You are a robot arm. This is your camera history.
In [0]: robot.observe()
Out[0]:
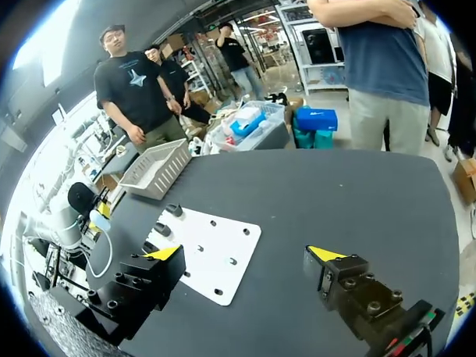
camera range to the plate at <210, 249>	294 mm
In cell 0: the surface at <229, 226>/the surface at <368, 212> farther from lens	the surface at <229, 226>
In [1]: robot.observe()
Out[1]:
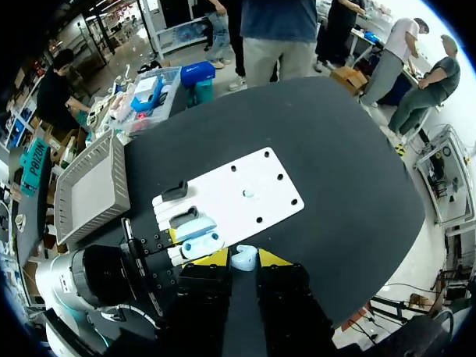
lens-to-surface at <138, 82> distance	607 mm
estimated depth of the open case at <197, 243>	168 mm
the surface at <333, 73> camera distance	1424 mm
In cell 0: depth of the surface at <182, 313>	218 mm
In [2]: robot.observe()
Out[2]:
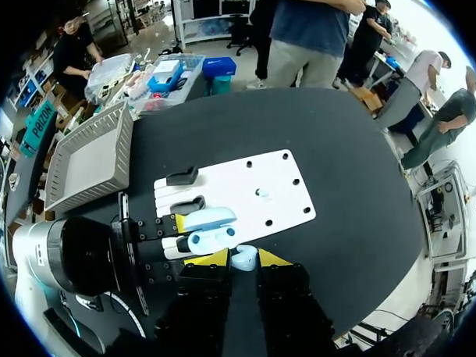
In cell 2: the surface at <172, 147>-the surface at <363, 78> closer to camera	the surface at <172, 147>
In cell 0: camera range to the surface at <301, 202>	299 mm
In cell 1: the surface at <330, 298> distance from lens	244 mm
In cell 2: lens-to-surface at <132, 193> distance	311 mm
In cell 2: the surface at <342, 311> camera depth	214 mm
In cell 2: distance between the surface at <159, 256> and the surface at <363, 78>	3104 mm
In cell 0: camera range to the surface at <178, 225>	375 mm
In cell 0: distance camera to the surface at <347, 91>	2166 mm
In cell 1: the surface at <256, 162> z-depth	358 mm
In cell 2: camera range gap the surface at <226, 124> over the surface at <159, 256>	123 mm
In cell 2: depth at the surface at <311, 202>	312 mm
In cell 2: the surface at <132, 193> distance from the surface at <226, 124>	271 mm
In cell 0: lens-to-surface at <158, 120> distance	904 mm
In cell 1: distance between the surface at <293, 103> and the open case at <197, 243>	454 mm
